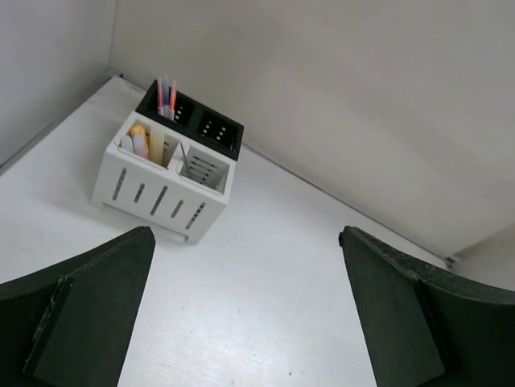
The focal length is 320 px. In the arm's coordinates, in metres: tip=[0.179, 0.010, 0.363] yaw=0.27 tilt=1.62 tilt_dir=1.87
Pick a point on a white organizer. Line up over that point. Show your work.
White organizer: at (150, 191)
Spot straight below the gripper: (109, 385)
Offset right in the image ≈ -0.027 m, ignoring height (the point only appears right of the landing spot because of the viewpoint)
Offset up in the image ≈ 0.237 m
Image right, in the arm's axes = (cos(yaw), sin(yaw)) = (cos(0.27), sin(0.27)) = (0.964, 0.267)
Image up, in the arm's axes = (-sin(yaw), cos(yaw)) = (-0.267, 0.964)
Move = offset right × image right + offset up × image up = -0.027 × (0.964, 0.267) + 0.237 × (-0.267, 0.964) = (-0.089, 0.221) m
Target = tip + move = (0.179, 0.010) + (-0.089, 0.221) = (0.090, 0.231) m
Length of the move = √((-0.089)² + 0.221²) = 0.238 m
Already lined up (within 0.02 m)? 0.238 ≥ 0.02, so no
